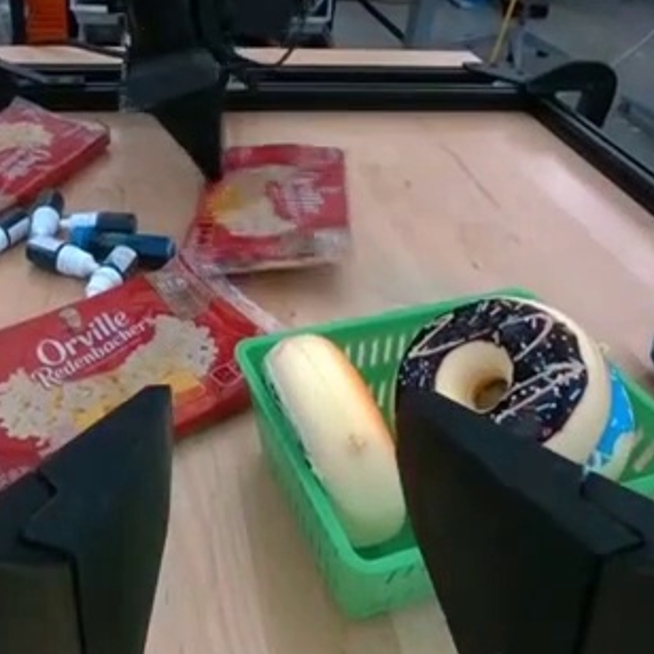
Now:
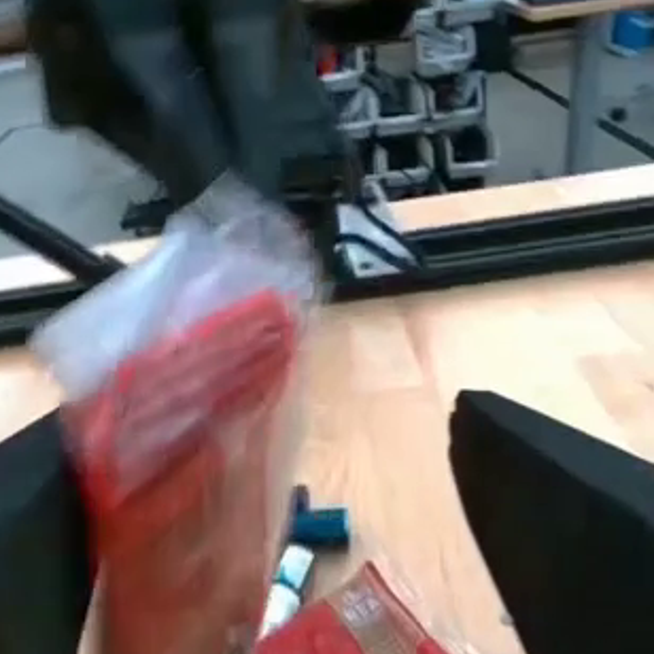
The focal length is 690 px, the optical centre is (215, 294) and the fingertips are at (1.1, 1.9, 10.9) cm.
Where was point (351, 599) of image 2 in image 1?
[163, 277]
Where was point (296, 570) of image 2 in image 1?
[120, 259]
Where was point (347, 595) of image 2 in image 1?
[160, 275]
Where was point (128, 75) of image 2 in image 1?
out of view
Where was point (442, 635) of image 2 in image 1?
[228, 294]
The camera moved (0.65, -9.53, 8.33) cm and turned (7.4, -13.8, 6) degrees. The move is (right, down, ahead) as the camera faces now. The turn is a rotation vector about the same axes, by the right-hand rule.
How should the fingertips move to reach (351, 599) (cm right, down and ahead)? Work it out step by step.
Match in image 1: (163, 277)
Lens distortion: small
Corrected for the turn = (163, 277) rotated by (-7.4, 13.8, -6) degrees = (334, 364)
Parallax in y = 364 − 599 = -235 px
Pixels from centre = 364 − 294 = 70 px
Depth = (focal length × move down − pixels from centre × move ahead) ÷ parallax = (690 × (-9.53) − 70 × 8.33) ÷ (-235) = (-6575.7 − 583.1) ÷ (-235) = -7158.8 ÷ (-235) = 30.5 cm
Right of the camera = (x − centre x) × depth ÷ focal length = (351 − 215) × 30.5 ÷ 690 = 6.0 cm
Down from the camera = (y − centre y) × depth ÷ focal length = (599 − 294) × 30.5 ÷ 690 = 13.5 cm
Offset = (right, down, depth) − fingertips = (6.0, 13.5, 30.5) − (1.1, 1.9, 10.9) = (4.9, 11.6, 19.6) cm
Between the fingers? no
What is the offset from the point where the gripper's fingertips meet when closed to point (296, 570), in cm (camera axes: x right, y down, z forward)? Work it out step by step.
Match in image 1: (120, 259)
Lens distortion: small
Corrected for the turn = (120, 259) rotated by (-7.4, 13.8, -6) degrees = (289, 350)
Parallax in y = 350 − 570 = -220 px
Pixels from centre = 350 − 294 = 56 px
Depth = (focal length × move down − pixels from centre × move ahead) ÷ parallax = (690 × (-9.53) − 56 × 8.33) ÷ (-220) = (-6575.7 − 466.48) ÷ (-220) = -7042.18 ÷ (-220) = 32.0 cm
Right of the camera = (x − centre x) × depth ÷ focal length = (296 − 215) × 32.0 ÷ 690 = 3.8 cm
Down from the camera = (y − centre y) × depth ÷ focal length = (570 − 294) × 32.0 ÷ 690 = 12.8 cm
Offset = (right, down, depth) − fingertips = (3.8, 12.8, 32.0) − (1.1, 1.9, 10.9) = (2.7, 10.9, 21.1) cm
Between the fingers? no
